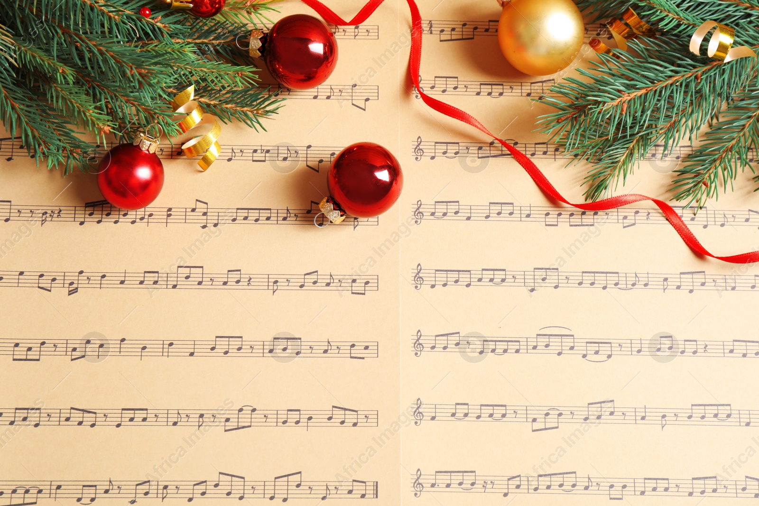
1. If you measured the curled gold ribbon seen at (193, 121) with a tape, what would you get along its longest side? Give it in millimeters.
That's around 51 mm.
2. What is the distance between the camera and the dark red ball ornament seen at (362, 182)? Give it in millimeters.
About 379 mm.
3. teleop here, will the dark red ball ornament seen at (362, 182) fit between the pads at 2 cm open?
no
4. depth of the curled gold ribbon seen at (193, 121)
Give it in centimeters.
About 38.8 cm from the camera.
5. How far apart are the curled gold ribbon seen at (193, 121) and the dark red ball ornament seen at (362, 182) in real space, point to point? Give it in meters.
Somewhere around 0.113 m.
